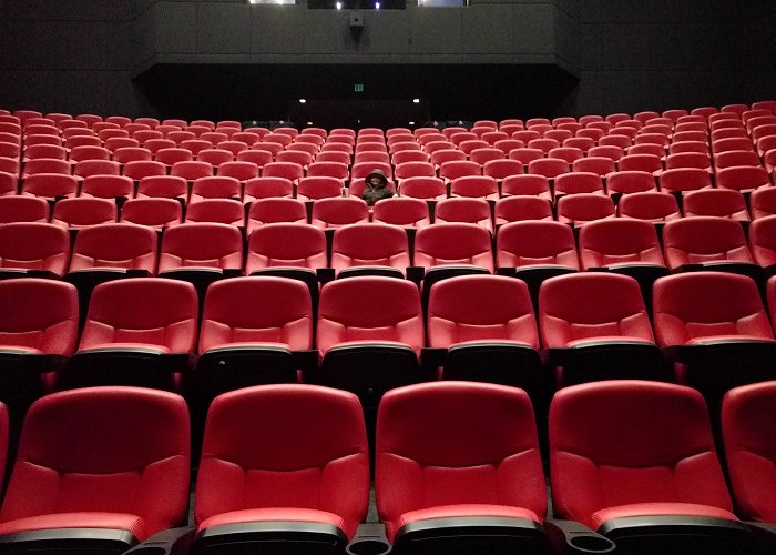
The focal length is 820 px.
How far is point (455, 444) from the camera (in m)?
2.699
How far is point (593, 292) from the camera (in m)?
3.848
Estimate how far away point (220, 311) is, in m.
3.812
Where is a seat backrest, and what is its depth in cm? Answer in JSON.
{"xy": [632, 448], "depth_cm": 268.3}
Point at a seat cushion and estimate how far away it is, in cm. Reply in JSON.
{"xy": [277, 517], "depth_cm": 214.0}
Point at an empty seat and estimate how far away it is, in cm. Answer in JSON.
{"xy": [136, 334], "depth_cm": 375.3}
